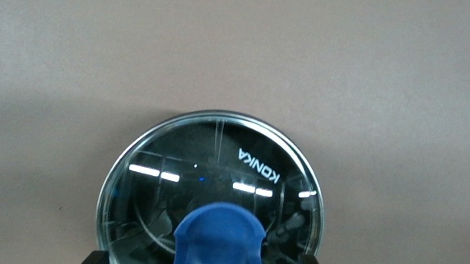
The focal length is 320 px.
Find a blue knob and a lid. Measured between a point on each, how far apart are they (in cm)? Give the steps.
Blue knob: pixel (218, 250), depth ≈ 18.4 cm
Lid: pixel (210, 230), depth ≈ 18.3 cm
Gap across the image ≈ 1.3 cm
Depth gap = 18.4 - 18.3 = 0.1 cm
Total distance = sqrt(gap across the image^2 + depth gap^2) = sqrt(1.3^2 + 0.1^2) = 1.3 cm
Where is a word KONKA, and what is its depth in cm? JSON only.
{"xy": [259, 167], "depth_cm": 23.2}
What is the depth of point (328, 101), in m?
0.317
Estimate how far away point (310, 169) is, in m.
0.229
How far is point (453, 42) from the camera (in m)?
0.321
